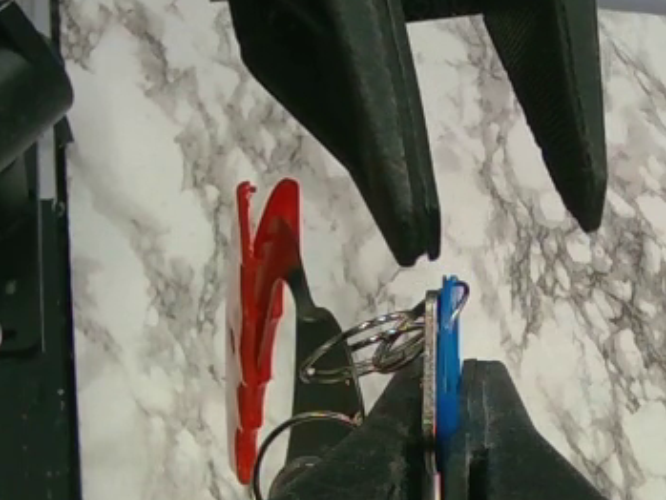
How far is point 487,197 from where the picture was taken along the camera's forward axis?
0.637 meters

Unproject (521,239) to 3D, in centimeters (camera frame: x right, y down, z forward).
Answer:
(14.5, -0.8, 61.9)

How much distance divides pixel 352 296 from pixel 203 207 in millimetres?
117

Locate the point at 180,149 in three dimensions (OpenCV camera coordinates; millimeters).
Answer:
(-102, -69, 608)

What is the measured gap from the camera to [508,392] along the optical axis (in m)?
0.121

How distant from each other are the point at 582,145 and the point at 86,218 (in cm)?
47.1

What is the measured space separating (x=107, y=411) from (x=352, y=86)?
0.401 metres

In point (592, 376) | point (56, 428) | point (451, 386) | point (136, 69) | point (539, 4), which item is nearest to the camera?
point (451, 386)

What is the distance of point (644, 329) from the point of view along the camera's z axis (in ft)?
1.946

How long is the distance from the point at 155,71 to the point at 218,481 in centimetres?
31.6

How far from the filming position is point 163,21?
67.7 centimetres

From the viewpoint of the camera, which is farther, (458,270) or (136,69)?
(136,69)

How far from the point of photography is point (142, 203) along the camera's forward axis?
0.577 meters

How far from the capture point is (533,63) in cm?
14.9

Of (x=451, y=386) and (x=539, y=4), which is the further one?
(x=539, y=4)

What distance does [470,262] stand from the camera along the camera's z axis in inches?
23.53

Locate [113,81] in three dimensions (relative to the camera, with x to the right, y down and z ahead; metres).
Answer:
(-0.151, -0.120, 0.631)

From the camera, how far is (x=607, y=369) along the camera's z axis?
0.566 metres

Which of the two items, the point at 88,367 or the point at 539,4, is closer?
the point at 539,4

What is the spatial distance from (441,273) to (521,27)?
17.35 inches

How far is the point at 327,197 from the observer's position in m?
0.606

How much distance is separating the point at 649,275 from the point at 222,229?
326 mm

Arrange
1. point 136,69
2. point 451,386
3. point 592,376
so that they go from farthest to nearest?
point 136,69, point 592,376, point 451,386
